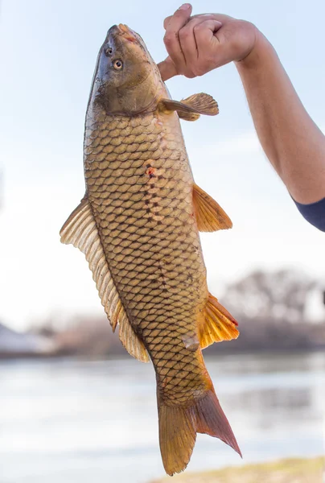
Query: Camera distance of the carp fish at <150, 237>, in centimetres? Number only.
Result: 120.7
